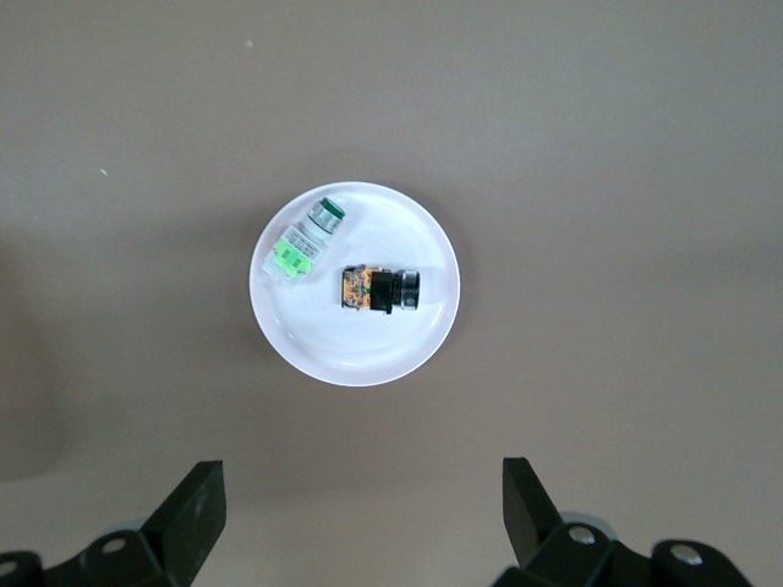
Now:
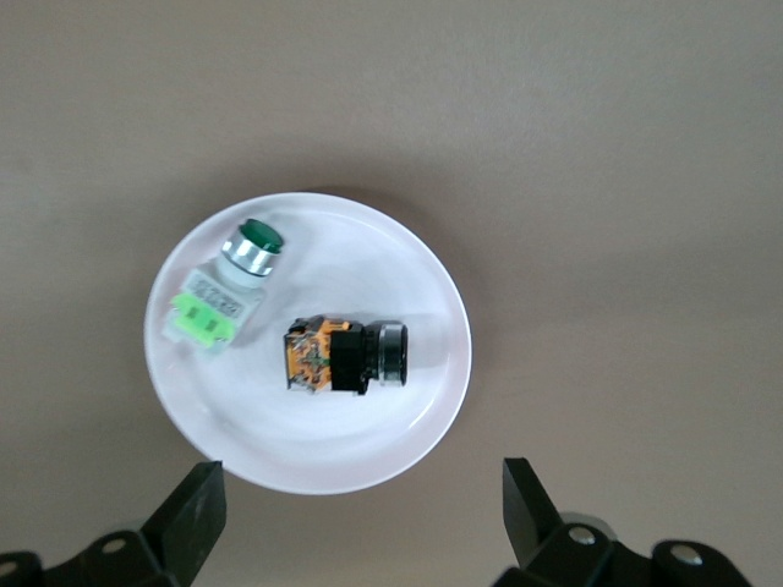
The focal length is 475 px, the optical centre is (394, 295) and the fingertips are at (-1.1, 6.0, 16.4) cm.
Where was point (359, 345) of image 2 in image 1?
[390, 280]
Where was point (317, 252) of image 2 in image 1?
[364, 222]
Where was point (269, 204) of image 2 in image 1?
[338, 189]
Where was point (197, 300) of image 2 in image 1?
[290, 245]
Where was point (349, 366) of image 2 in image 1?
[382, 293]
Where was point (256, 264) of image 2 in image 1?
[329, 225]
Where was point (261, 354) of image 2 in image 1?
[321, 287]
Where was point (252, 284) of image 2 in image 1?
[325, 238]
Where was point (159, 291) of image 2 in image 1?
[263, 240]
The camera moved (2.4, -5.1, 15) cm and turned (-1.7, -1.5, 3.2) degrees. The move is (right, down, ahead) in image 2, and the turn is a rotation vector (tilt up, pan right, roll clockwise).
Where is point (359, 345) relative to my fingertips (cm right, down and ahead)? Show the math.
In image 1: (390, 280)
Lens distortion: small
Corrected for the turn = (390, 280) rotated by (1.7, 1.5, -3.2) degrees = (401, 266)
Disparity in y = 266 - 345 = -79 px
Pixels from centre = 266 - 295 = -29 px
Depth = (focal length * move down - pixels from centre * move ahead) / disparity = (475 * (-5.1) - (-29) * 15) / (-79) = (-2422.5 - (-435)) / (-79) = -1987.5 / (-79) = 25.2 cm
Right of the camera = (x - centre x) * depth / focal length = (359 - 394) * 25.2 / 475 = -1.9 cm
Down from the camera = (y - centre y) * depth / focal length = (345 - 295) * 25.2 / 475 = 2.7 cm
From the fingertips = (right, down, depth) - fingertips = (-1.9, 2.7, 25.2) - (-1.1, 6.0, 16.4) = (-0.8, -3.3, 8.8) cm
Between the fingers? no
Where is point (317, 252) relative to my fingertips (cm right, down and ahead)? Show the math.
In image 1: (364, 222)
Lens distortion: small
Corrected for the turn = (364, 222) rotated by (1.7, 1.5, -3.2) degrees = (372, 209)
Disparity in x = 372 - 317 = 55 px
Pixels from centre = 372 - 394 = -22 px
Depth = (focal length * move right - pixels from centre * move ahead) / disparity = (475 * 2.4 - (-22) * 15) / 55 = (1140 - (-330)) / 55 = 1470 / 55 = 26.7 cm
Right of the camera = (x - centre x) * depth / focal length = (317 - 394) * 26.7 / 475 = -4.3 cm
Down from the camera = (y - centre y) * depth / focal length = (252 - 295) * 26.7 / 475 = -2.4 cm
From the fingertips = (right, down, depth) - fingertips = (-4.3, -2.4, 26.7) - (-1.1, 6.0, 16.4) = (-3.2, -8.4, 10.3) cm
Between the fingers? no
